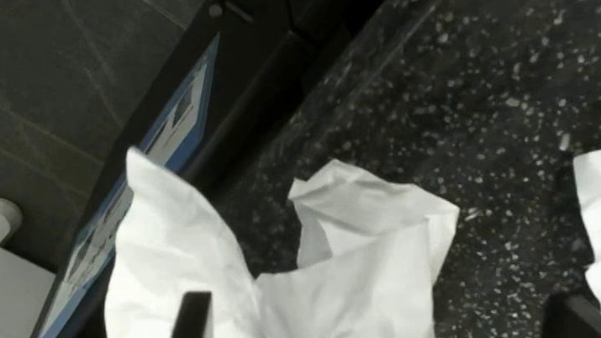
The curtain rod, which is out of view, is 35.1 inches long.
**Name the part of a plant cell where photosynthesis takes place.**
Photosynthesis takes place in the chloroplasts.

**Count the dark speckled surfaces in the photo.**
One

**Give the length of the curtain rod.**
The curtain rod is 35.1 inches long.

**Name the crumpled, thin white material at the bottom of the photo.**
Paper or a paper towel

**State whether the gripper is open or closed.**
The gripper is open.

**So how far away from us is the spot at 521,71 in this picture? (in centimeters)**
Approx. 17.4 cm

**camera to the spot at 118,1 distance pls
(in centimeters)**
Approx. 100.4 cm

